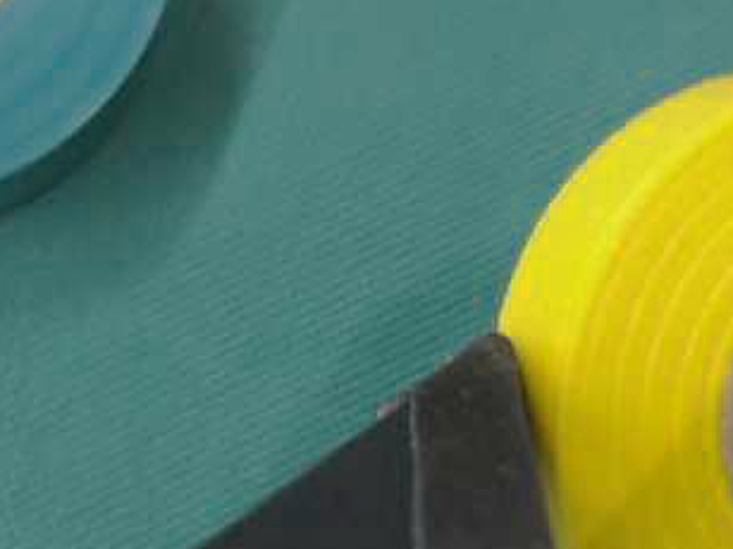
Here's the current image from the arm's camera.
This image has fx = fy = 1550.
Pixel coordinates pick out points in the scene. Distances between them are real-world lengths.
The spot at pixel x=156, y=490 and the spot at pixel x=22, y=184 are 4 cm apart.
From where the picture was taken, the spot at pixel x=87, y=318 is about 20 cm away.
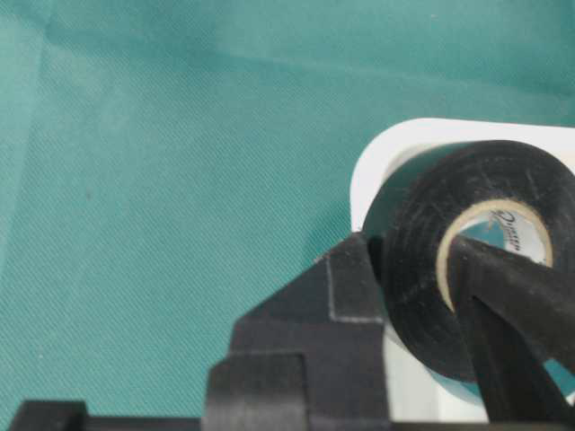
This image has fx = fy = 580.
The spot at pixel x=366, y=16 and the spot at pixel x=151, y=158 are 12 cm apart.
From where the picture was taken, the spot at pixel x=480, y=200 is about 15 cm away.
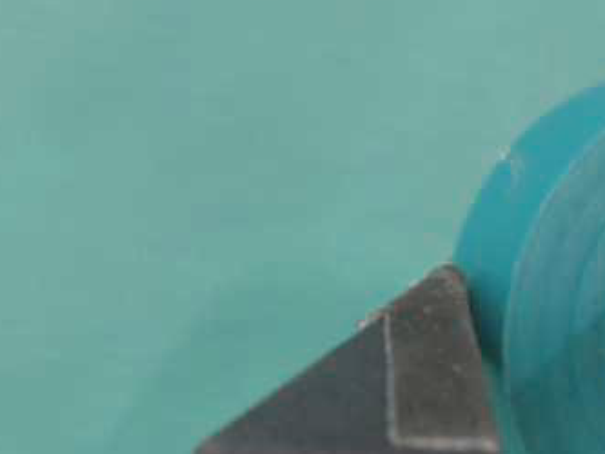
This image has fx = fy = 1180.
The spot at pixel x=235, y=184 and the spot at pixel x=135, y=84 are 3 cm apart.
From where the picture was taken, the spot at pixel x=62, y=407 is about 21 cm away.
